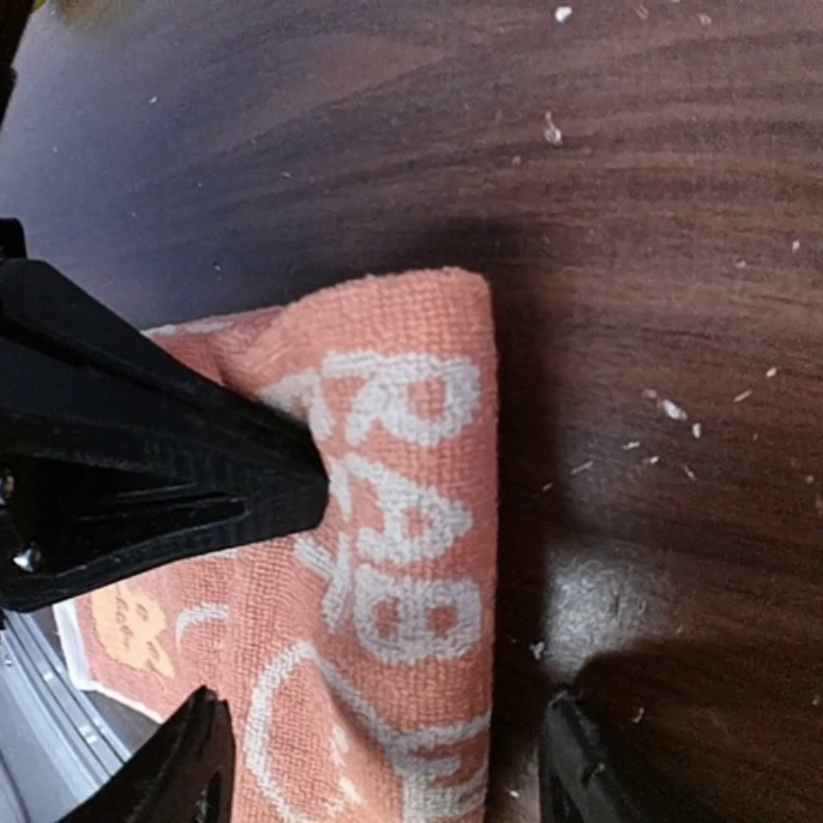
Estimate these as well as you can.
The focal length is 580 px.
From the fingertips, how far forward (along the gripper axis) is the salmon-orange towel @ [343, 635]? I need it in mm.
11 mm
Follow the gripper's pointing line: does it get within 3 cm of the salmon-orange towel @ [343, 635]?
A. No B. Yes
B
